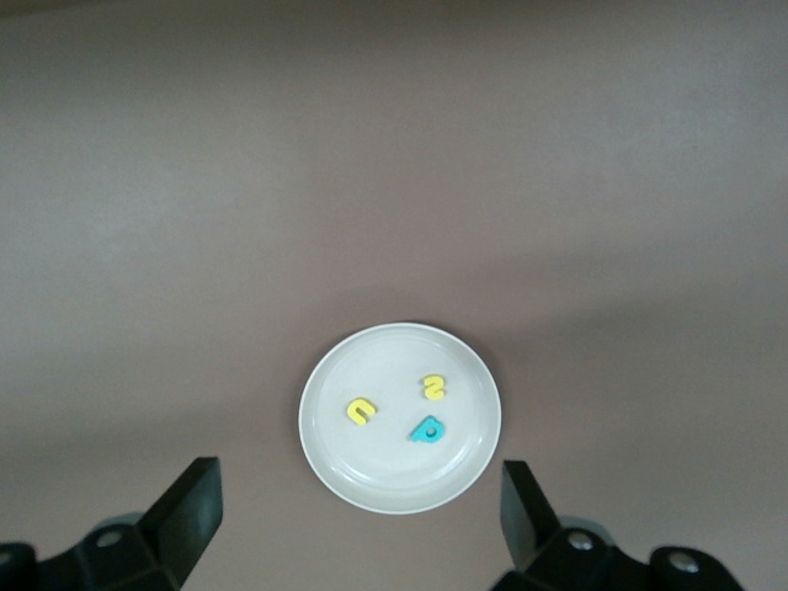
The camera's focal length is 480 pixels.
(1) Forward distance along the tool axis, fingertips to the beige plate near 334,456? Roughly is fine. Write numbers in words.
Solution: Thirty-one centimetres
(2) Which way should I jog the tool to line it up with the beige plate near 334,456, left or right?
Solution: Left
